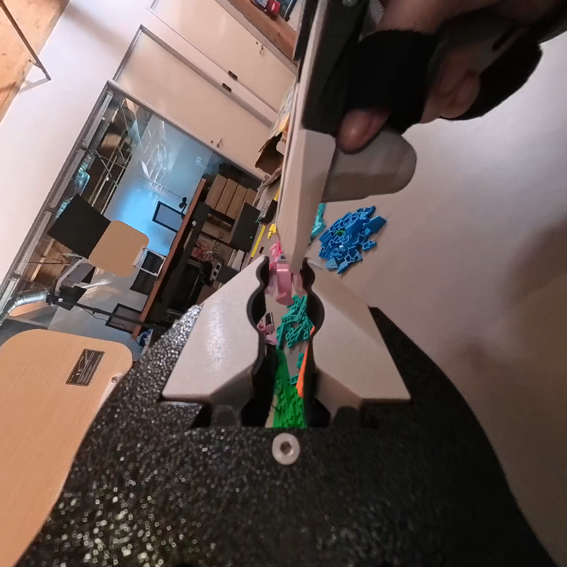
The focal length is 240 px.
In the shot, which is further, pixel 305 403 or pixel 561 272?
pixel 305 403

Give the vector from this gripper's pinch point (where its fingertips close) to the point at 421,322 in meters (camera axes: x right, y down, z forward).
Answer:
(0.097, 0.043, 0.015)

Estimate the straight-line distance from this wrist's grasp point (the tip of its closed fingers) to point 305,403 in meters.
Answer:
0.145

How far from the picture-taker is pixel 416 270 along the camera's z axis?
186 mm

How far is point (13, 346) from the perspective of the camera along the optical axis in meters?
0.468

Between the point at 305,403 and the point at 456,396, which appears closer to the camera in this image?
the point at 456,396

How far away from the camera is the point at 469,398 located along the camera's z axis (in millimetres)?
129

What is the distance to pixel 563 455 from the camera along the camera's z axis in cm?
9.7

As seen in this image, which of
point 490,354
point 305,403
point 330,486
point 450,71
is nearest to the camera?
point 330,486

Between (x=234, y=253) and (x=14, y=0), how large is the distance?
371.1 cm

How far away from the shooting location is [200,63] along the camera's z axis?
362.2 centimetres

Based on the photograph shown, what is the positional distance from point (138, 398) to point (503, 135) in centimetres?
25.9

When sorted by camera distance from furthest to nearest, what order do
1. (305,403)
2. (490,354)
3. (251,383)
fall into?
(305,403), (490,354), (251,383)

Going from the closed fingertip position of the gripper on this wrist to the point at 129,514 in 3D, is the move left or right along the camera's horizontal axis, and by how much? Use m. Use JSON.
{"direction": "left", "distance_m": 0.027}

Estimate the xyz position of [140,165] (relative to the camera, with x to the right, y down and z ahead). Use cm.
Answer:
(-210.3, -173.0, 349.6)

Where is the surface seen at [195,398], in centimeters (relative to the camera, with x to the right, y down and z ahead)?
(-2.3, 3.0, 6.3)

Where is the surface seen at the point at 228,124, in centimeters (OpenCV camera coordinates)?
(-91.3, -261.8, 392.4)

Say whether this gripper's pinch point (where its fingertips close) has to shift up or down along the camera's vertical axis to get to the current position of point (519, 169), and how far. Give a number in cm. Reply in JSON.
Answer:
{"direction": "up", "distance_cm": 5.8}

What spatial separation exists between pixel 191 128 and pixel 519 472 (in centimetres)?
462.1

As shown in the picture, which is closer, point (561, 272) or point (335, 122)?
point (335, 122)

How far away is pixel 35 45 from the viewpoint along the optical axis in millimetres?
2794

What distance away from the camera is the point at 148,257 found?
245.0cm

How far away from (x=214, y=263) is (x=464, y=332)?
385.6 cm

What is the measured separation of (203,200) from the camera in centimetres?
183.5

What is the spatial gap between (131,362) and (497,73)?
0.649m

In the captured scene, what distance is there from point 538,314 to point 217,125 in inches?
184.47

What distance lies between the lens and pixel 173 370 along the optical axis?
0.228ft
